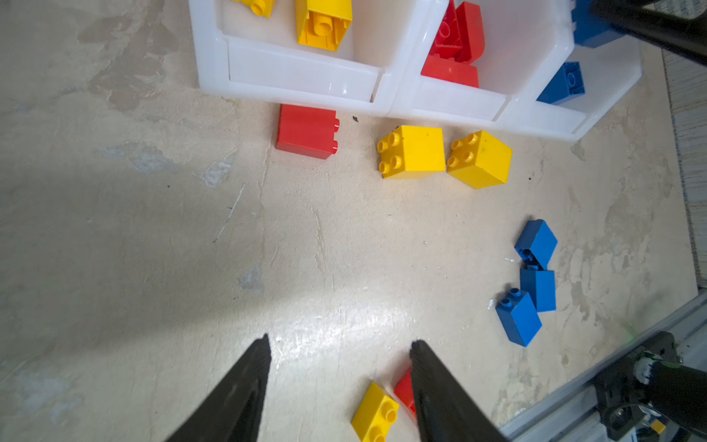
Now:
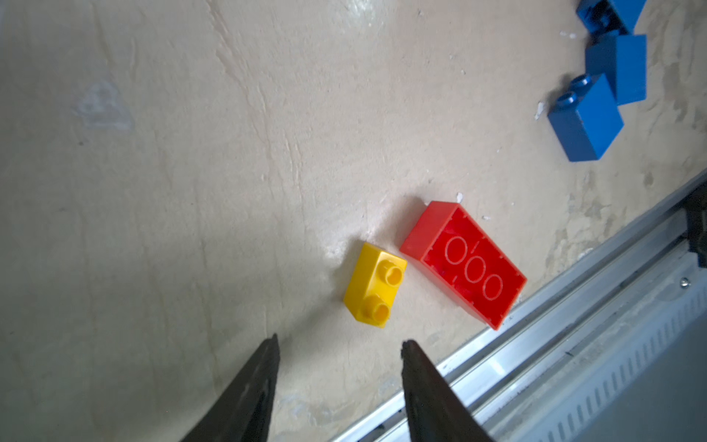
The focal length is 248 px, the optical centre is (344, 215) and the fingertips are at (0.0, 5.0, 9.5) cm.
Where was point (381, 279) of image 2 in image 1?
[382, 416]
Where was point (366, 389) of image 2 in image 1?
out of view
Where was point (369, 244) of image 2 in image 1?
[375, 383]
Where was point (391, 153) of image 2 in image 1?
[397, 322]
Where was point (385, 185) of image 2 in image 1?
[391, 343]
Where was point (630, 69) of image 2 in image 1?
[544, 291]
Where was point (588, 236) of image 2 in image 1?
[522, 398]
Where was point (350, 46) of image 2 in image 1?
[384, 258]
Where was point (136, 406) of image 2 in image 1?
out of view
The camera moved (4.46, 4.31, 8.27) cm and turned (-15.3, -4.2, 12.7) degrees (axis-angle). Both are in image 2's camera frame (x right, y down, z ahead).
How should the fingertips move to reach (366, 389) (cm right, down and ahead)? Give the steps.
In image 1: out of view, so can't triangulate
Depth ≈ 13.3 cm
Right of the camera ≈ 1.2 cm
Down from the camera ≈ 8.8 cm
From the fingertips = (right, down, depth) - fingertips = (1.2, 8.8, 13.3) - (0.0, 5.0, 9.5) = (1.2, 3.8, 3.8) cm
Between the fingers? no
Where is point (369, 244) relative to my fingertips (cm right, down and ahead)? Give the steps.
In image 1: (375, 383)
Lens distortion: small, but non-square pixels can throw off triangulation
Depth ≈ 12.3 cm
Right of the camera ≈ 1.3 cm
Down from the camera ≈ 1.3 cm
From the fingertips = (right, down, depth) - fingertips = (1.3, 1.3, 12.3) - (0.0, 5.0, 9.5) = (1.3, -3.7, 2.8) cm
Between the fingers? no
